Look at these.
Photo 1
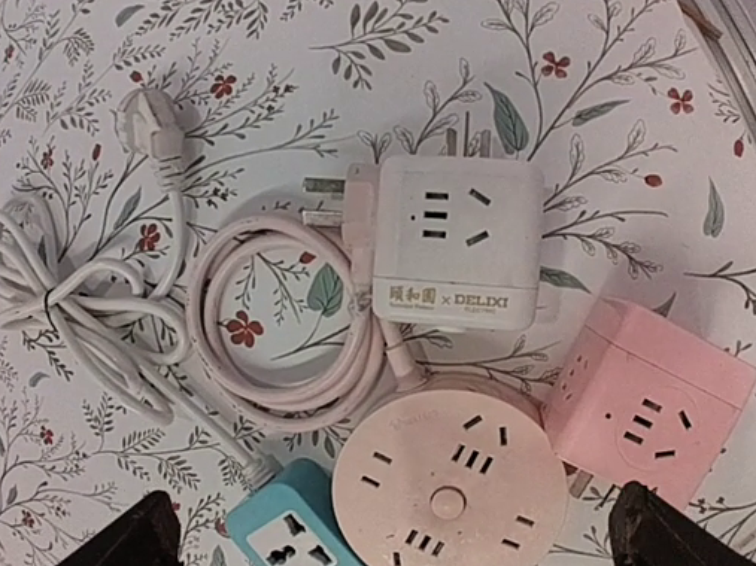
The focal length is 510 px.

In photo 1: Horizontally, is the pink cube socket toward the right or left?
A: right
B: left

A: right

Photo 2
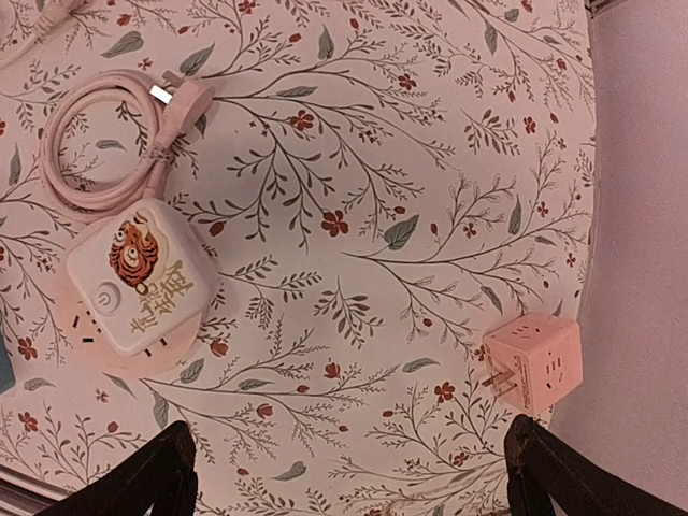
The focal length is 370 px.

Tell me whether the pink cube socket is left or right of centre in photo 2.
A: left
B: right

B: right

